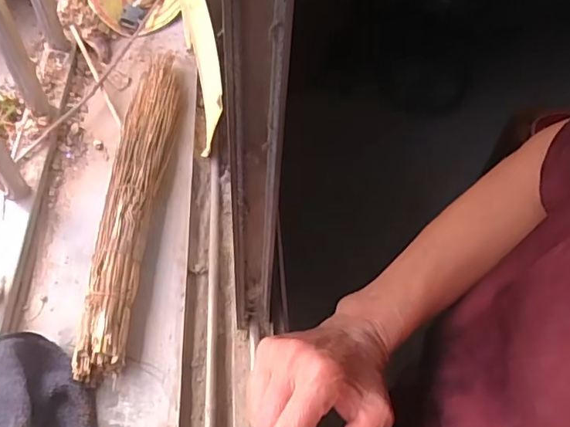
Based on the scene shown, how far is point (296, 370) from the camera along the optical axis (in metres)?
0.31

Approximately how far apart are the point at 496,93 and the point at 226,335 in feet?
5.74

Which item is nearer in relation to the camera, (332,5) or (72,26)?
(72,26)

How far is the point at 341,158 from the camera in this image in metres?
2.02

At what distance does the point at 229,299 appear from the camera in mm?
425

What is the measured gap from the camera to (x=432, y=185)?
218.0 centimetres

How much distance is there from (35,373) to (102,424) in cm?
6.2

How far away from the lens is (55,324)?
16.90 inches

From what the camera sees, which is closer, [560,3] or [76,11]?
[76,11]

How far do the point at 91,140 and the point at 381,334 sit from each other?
0.36 metres

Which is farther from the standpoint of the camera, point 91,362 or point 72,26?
point 72,26

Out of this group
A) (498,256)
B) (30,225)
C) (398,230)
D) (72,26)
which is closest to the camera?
(498,256)

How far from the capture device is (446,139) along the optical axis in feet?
6.62

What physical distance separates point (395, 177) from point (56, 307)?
6.042 ft

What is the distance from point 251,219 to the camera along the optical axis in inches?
11.68

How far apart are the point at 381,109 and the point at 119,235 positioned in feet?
5.21

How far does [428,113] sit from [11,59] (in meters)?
1.65

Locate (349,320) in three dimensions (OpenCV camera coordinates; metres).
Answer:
(0.047, 0.079, 0.382)

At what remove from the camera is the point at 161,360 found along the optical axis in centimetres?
41.1

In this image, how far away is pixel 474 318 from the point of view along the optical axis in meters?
0.37

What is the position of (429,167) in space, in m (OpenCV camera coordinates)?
(0.583, -0.187, 2.116)

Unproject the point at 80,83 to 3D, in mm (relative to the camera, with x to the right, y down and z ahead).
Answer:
(-233, -149, 589)

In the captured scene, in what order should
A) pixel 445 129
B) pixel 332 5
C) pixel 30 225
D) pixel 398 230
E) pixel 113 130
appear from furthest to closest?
1. pixel 398 230
2. pixel 445 129
3. pixel 332 5
4. pixel 113 130
5. pixel 30 225
